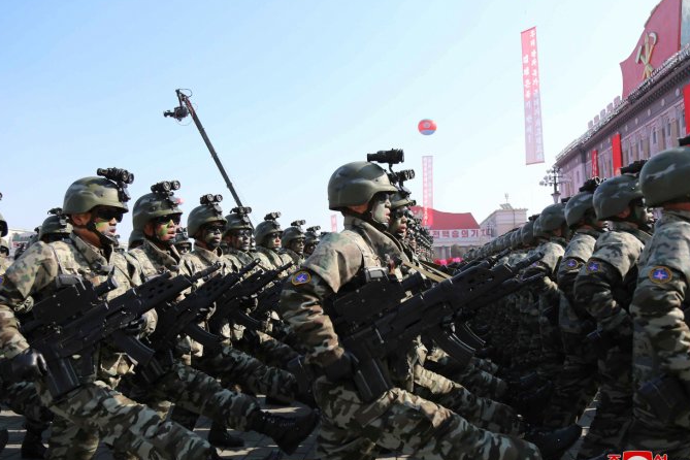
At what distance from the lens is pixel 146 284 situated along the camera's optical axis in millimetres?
4420

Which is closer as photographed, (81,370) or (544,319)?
(81,370)

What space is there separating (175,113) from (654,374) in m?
17.9

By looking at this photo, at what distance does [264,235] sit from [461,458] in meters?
8.08

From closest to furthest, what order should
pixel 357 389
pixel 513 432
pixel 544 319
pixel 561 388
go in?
pixel 357 389, pixel 513 432, pixel 561 388, pixel 544 319

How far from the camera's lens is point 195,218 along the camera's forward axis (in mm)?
7603

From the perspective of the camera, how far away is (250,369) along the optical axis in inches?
229

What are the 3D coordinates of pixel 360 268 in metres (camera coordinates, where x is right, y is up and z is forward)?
(0.10, -0.25, 3.81)

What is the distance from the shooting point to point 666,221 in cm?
365

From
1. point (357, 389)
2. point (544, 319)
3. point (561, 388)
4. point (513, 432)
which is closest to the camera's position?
point (357, 389)

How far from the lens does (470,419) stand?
4.36 metres

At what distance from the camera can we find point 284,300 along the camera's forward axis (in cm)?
358

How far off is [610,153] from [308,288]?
1989 inches

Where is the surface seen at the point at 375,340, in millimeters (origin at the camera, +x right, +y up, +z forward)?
(187, -672, 3612)

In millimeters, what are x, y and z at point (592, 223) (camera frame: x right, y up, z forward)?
(2714, 73, 6584)

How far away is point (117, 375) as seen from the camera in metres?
4.27

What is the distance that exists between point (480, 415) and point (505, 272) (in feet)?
3.55

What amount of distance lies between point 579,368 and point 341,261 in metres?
2.97

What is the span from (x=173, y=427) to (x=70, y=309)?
107cm

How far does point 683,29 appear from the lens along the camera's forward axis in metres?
36.1

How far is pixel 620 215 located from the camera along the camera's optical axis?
519 centimetres

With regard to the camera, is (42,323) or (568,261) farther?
(568,261)

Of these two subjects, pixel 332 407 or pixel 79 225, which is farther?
pixel 79 225
